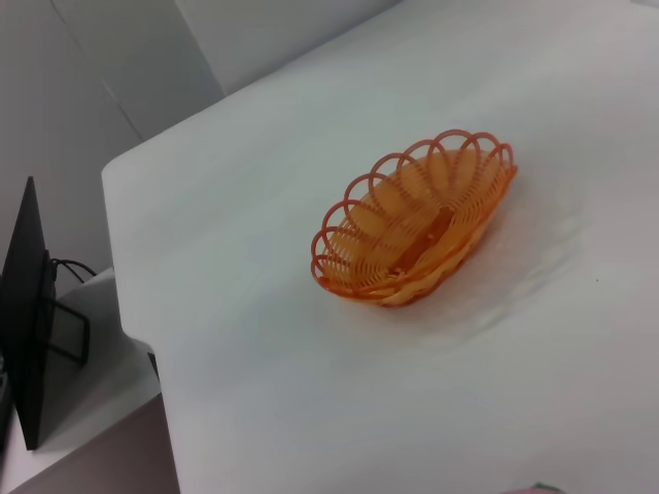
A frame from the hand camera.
### Need the closer of the point at 577,273 and the basket at 417,220 to the camera. Answer 'N/A' if you can't see it.
The point at 577,273

